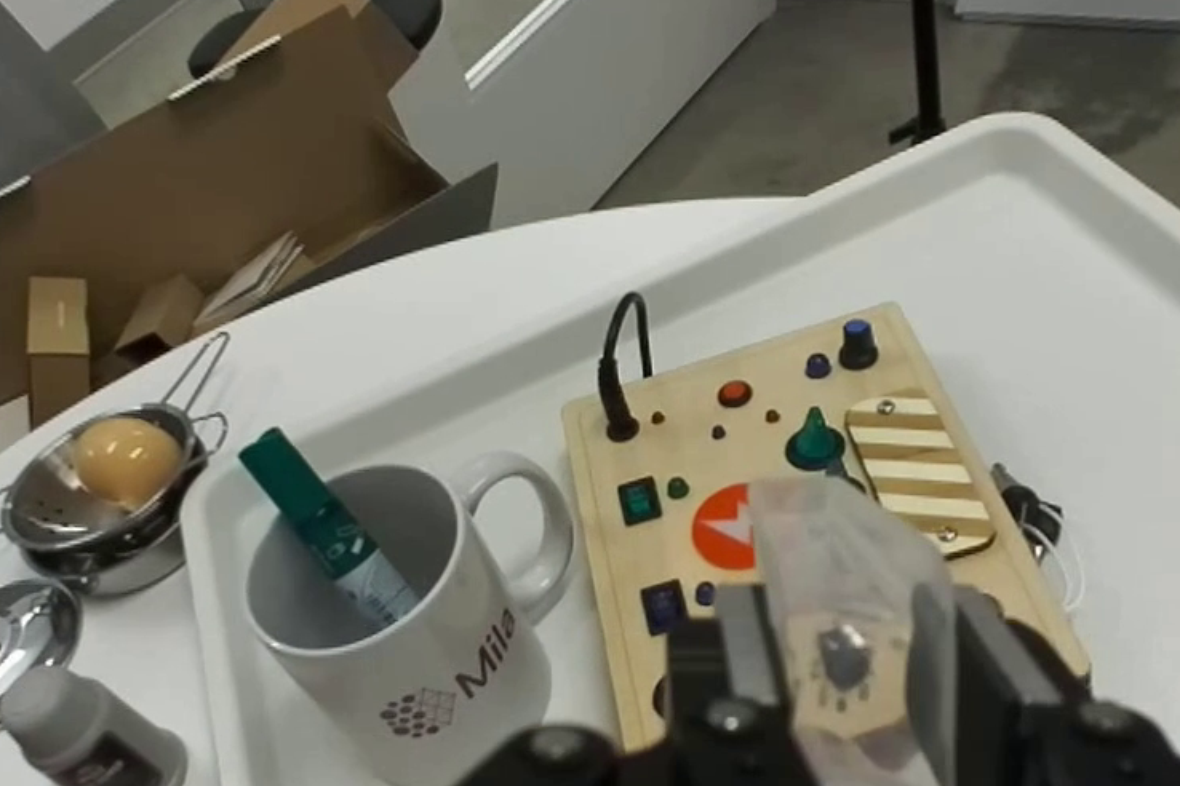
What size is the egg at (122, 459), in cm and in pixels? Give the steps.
Physical size ≈ 4.3 cm
Edges: (91, 491), (155, 427)
Size in pixels = √((155 - 91)² + (491 - 427)²) = 91 px
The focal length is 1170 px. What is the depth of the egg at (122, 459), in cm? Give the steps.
Distance from the camera = focal length × physical size / size in pixels = 1170 × 4.3 / 91 = 55.3 cm
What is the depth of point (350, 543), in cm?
40.7
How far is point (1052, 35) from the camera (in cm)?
199.0
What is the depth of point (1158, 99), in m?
1.790
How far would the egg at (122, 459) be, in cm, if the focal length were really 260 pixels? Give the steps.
Distance from the camera = focal length × physical size / size in pixels = 260 × 4.3 / 91 = 12.3 cm
